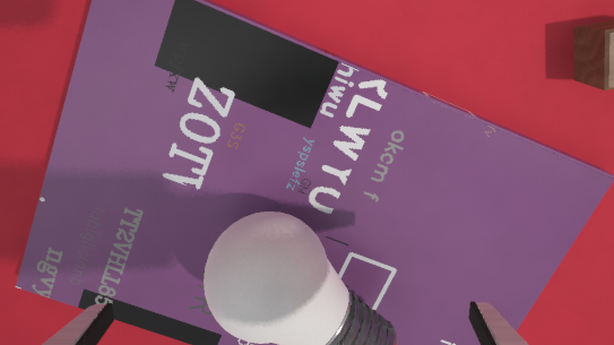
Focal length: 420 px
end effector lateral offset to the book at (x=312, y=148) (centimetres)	0.4 right
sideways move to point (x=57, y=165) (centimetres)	9.6 left
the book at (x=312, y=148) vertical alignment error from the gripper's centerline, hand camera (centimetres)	2.9 up
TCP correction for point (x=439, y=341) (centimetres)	5.9 right and 6.2 down
